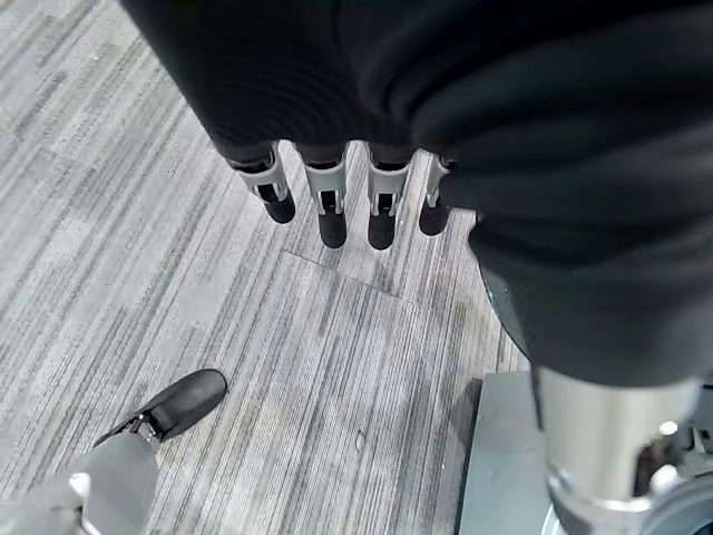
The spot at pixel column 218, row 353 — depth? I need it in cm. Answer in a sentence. Seen from the camera, the spot at pixel column 218, row 353 lies at a depth of 51.5 cm.
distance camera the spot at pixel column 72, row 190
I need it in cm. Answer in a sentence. Measured from the camera, the spot at pixel column 72, row 190 is 48.6 cm away.
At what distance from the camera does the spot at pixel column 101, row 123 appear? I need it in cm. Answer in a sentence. In this image, the depth of the spot at pixel column 101, row 123 is roughly 52.0 cm.
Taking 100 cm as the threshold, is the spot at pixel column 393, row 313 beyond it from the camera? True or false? false
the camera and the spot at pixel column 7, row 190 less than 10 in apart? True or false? false
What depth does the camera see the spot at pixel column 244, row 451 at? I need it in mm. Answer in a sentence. The range from the camera to the spot at pixel column 244, row 451 is 502 mm.
